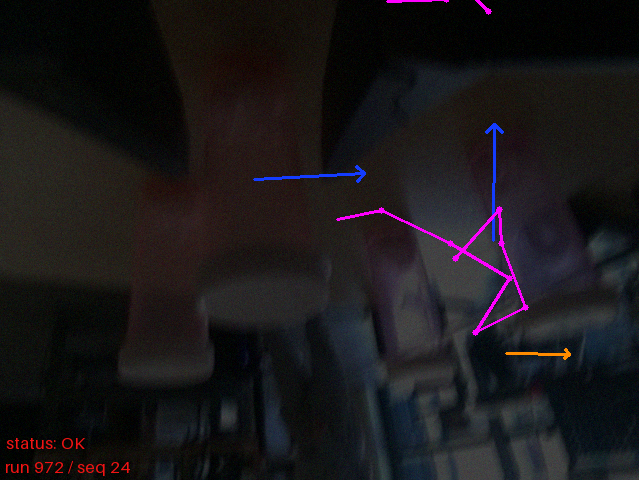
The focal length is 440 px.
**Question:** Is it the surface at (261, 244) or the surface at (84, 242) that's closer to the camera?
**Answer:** surface at (261, 244)

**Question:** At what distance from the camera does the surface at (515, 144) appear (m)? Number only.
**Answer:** 0.149

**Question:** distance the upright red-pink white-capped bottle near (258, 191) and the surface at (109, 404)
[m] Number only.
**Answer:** 3.216

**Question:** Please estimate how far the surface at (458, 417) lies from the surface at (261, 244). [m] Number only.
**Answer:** 2.949

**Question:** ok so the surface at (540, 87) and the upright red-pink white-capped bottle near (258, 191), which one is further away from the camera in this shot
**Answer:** surface at (540, 87)

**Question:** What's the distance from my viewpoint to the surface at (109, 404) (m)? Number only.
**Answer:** 2.791

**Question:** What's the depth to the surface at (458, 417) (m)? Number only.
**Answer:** 2.698

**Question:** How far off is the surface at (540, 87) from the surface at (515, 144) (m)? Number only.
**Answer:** 0.021

